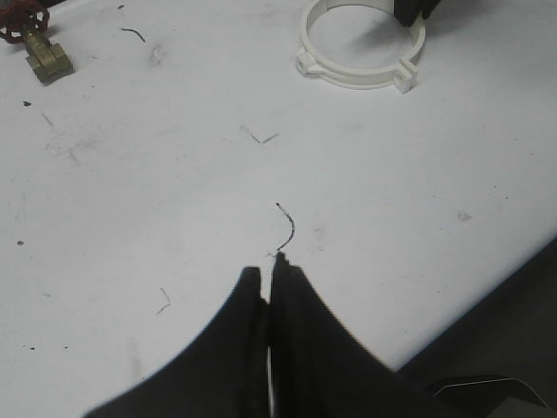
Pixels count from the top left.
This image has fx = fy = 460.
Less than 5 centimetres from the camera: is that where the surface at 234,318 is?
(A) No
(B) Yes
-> (A) No
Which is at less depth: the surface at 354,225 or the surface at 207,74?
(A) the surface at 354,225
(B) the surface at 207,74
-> (A) the surface at 354,225
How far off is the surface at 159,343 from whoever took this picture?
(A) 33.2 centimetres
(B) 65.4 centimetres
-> (A) 33.2 centimetres
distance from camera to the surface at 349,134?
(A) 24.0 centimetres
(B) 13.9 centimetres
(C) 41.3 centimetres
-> (C) 41.3 centimetres
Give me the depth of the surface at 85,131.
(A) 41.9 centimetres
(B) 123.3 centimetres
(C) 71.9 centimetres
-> (A) 41.9 centimetres
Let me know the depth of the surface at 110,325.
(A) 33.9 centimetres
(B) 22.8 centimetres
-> (A) 33.9 centimetres
